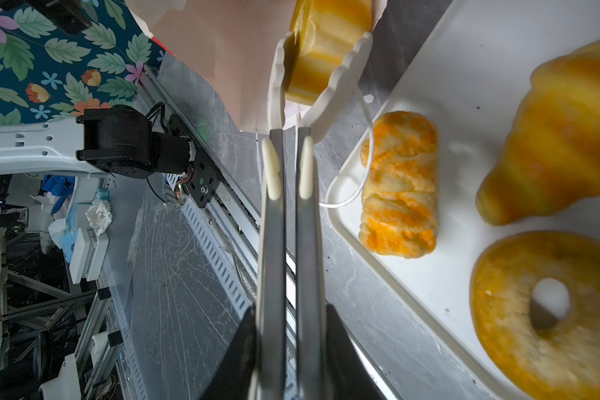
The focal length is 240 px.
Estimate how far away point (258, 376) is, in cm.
6.3
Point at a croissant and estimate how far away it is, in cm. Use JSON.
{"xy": [553, 166], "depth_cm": 13.9}
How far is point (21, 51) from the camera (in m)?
0.467
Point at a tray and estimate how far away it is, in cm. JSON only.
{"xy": [511, 23], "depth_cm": 18.2}
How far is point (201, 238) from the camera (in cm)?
40.7
